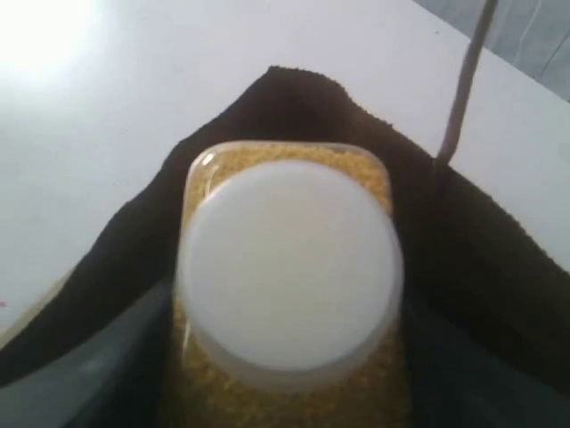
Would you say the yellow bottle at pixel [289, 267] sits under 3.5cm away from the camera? No.
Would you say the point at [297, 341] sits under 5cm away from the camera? No.
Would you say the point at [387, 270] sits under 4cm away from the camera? No.
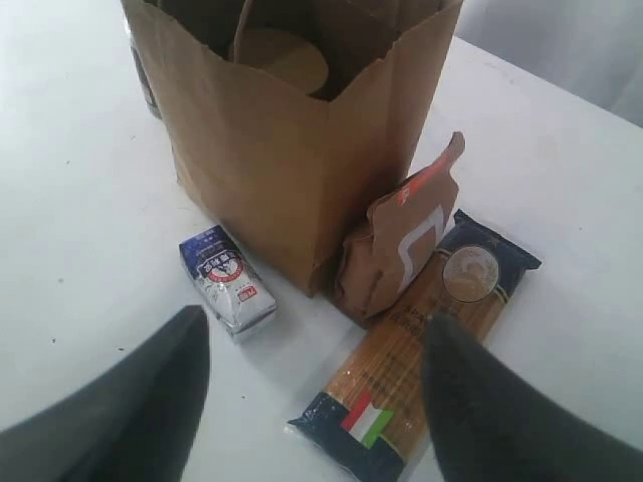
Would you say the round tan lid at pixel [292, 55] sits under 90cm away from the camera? Yes.
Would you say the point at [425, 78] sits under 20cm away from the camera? No.
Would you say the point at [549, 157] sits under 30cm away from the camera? No.
